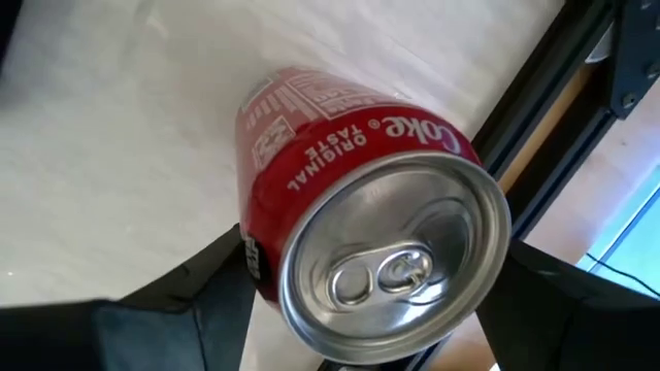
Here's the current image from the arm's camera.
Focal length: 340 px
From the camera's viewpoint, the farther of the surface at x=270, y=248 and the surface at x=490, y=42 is the surface at x=490, y=42.
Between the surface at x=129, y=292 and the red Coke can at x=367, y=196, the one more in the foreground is the red Coke can at x=367, y=196.
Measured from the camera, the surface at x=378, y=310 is 83 mm away.
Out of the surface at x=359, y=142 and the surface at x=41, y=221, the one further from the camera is the surface at x=41, y=221.
